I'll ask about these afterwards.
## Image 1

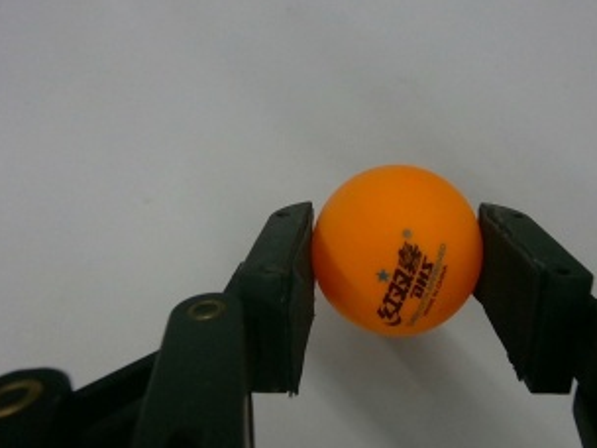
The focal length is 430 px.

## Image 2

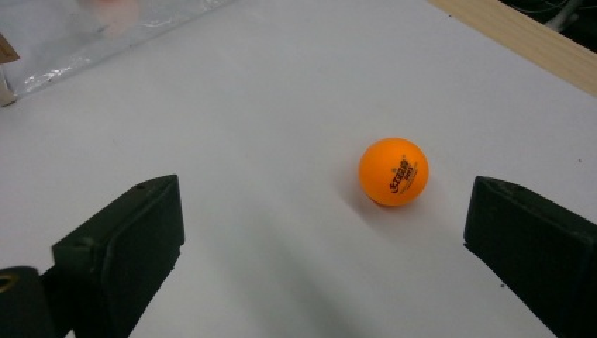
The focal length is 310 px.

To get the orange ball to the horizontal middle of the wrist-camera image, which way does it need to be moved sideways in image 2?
left
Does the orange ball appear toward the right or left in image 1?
right
